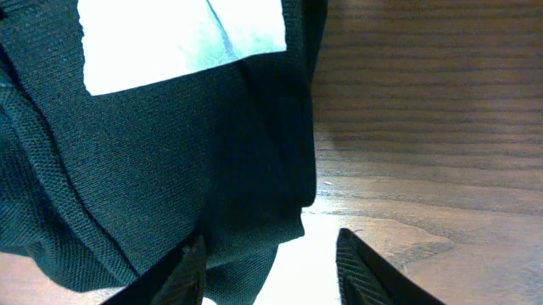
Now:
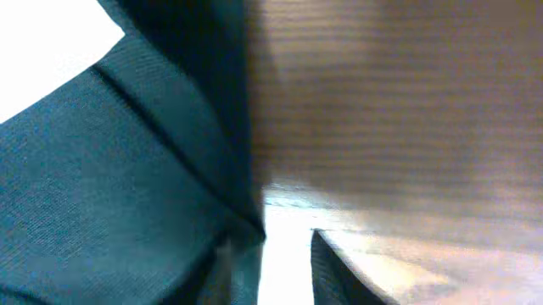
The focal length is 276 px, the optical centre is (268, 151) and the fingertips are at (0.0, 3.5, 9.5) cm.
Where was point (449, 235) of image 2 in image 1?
[443, 201]
